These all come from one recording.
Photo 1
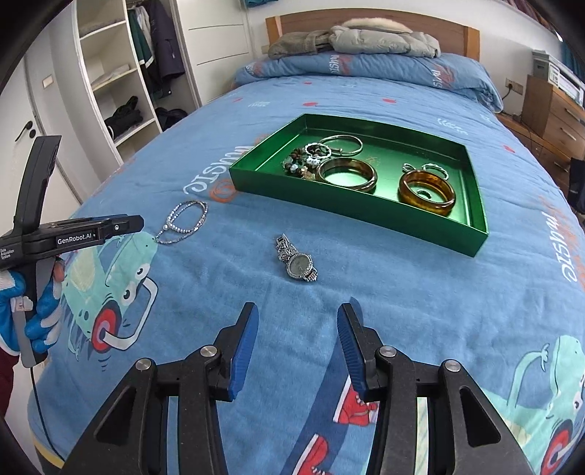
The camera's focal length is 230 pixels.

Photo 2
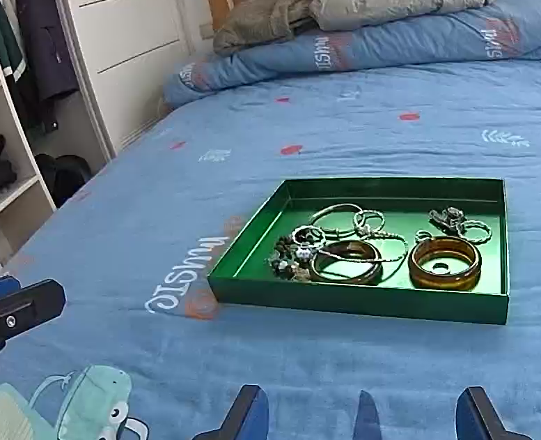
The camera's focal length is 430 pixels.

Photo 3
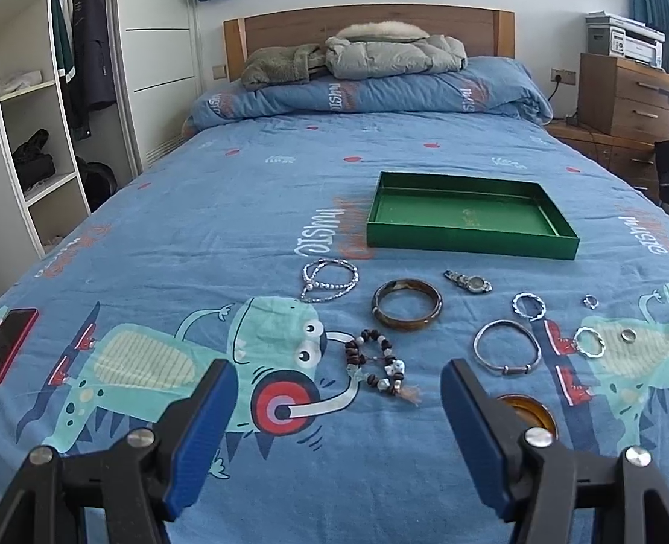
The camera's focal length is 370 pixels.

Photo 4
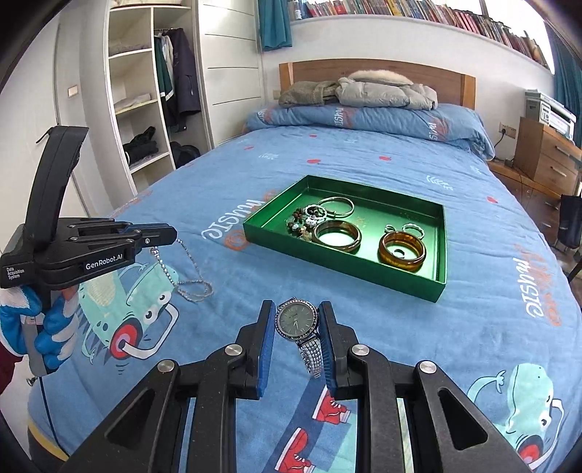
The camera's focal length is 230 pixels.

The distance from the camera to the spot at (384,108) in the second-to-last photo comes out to 137.1 centimeters.
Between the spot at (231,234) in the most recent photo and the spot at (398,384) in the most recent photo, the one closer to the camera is the spot at (398,384) in the most recent photo.
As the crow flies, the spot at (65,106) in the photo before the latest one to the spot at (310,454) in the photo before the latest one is 148.1 centimeters.
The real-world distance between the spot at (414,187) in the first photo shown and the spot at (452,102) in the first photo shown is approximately 77.6 centimeters.
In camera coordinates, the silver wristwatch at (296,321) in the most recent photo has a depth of 10.9 centimeters.
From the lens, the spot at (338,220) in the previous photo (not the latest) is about 57.3 centimeters away.
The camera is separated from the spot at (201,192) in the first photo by 29.7 centimeters.
